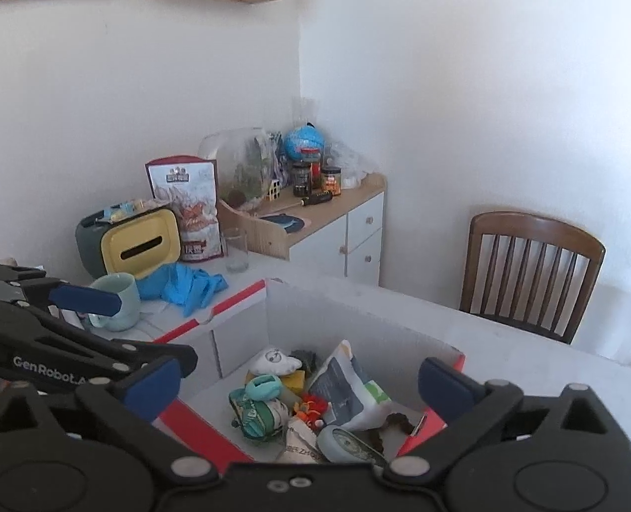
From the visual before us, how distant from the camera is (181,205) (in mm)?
744

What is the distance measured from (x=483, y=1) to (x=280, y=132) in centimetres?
83.8

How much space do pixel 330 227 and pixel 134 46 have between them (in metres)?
0.688

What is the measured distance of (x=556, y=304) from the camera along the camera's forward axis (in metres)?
1.014

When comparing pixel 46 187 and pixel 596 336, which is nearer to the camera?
pixel 46 187

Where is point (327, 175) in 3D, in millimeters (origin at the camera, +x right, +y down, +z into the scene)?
(37, -250, 1131)

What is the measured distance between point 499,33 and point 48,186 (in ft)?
4.138

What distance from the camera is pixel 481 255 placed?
1.105 meters

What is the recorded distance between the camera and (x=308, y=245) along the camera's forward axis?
0.897m

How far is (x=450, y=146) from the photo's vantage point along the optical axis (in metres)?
1.111

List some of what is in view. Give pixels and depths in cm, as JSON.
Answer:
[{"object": "green patterned purse", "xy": [260, 415], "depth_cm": 35.6}, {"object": "grey pouch", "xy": [345, 392], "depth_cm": 36.6}, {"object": "teal clip", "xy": [263, 386], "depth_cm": 36.9}, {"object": "mint mug", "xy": [129, 302], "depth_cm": 55.1}]

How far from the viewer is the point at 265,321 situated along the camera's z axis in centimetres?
51.5

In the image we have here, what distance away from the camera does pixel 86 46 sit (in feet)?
1.985

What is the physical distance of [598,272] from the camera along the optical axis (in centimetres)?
87.3

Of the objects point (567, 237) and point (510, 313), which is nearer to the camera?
point (567, 237)

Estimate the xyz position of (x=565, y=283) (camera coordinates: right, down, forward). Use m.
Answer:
(0.791, 0.077, 0.978)

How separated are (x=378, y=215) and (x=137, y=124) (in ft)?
2.701

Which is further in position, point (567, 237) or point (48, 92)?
point (567, 237)
